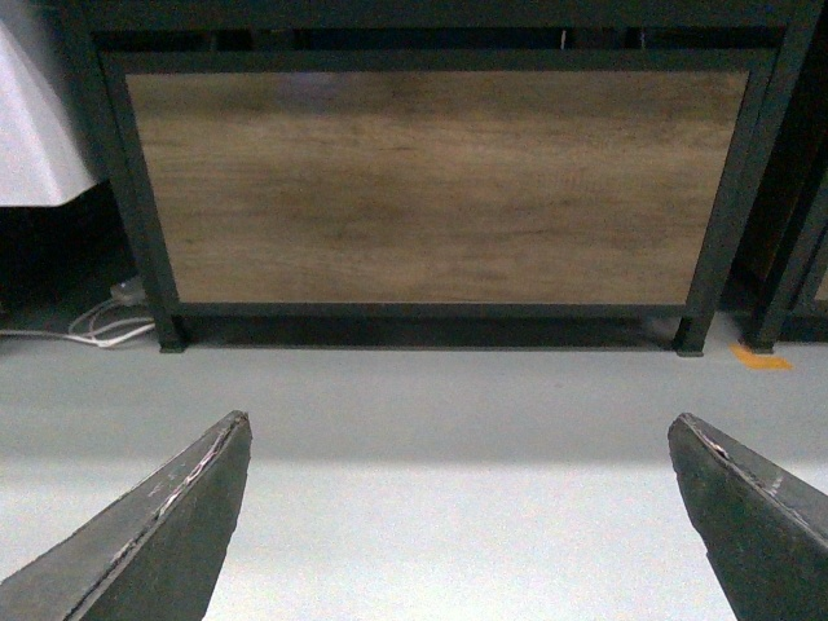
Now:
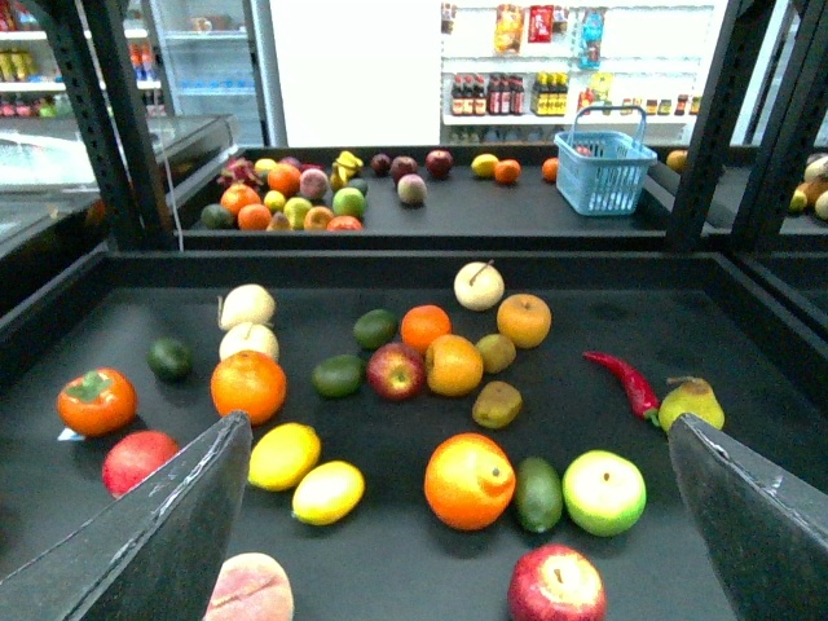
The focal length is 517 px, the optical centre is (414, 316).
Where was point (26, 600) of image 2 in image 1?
on the gripper
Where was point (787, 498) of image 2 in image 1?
on the gripper
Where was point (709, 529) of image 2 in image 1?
on the gripper
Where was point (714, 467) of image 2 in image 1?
on the gripper
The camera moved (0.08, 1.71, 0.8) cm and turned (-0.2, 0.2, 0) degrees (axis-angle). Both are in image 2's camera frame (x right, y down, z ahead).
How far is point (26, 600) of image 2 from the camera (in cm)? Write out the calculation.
Match in image 1: it moves with the camera, so can't triangulate
Estimated depth ≈ 5.7 cm
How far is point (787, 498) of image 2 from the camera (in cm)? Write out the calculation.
Match in image 1: it moves with the camera, so can't triangulate
Estimated depth ≈ 7.3 cm
